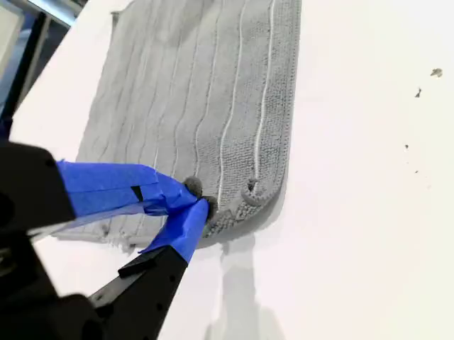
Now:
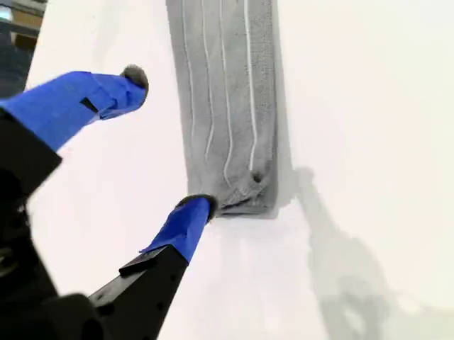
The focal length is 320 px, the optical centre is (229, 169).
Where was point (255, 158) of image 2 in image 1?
moved
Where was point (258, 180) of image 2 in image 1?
moved
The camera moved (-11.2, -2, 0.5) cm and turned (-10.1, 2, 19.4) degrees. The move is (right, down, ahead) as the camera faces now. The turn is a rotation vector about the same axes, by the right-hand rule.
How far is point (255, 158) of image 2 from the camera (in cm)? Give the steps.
In image 1: it moved, so can't triangulate
Depth by eye ≈ 21.9 cm
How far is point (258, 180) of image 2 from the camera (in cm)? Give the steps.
In image 1: it moved, so can't triangulate
Depth by eye ≈ 21.9 cm
